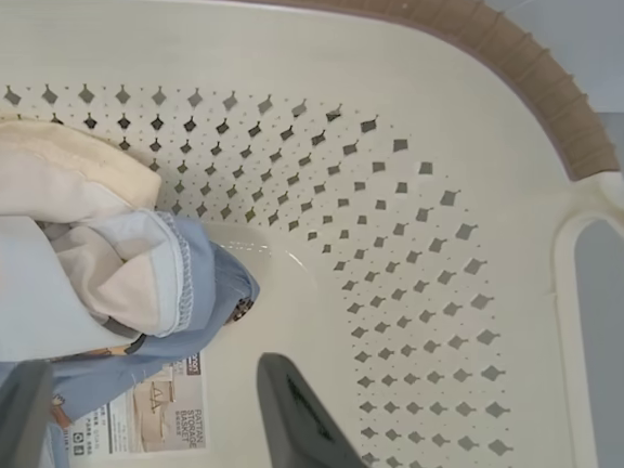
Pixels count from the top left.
How far does the spot at column 358, row 319 lie from the point of view of this shot? Answer in a sentence.

It's about 25.7 cm away.

Which of the spot at column 289, row 139 and the spot at column 546, row 206 is at the greater distance from the camera? Answer in a sentence.

My answer is the spot at column 289, row 139.

i need the depth for the spot at column 428, row 244
Tell me briefly.

About 21.4 cm from the camera.

Depth check: which is nearer the camera, the spot at column 294, row 250 or the spot at column 74, row 406? Answer in a sentence.

The spot at column 74, row 406 is closest.

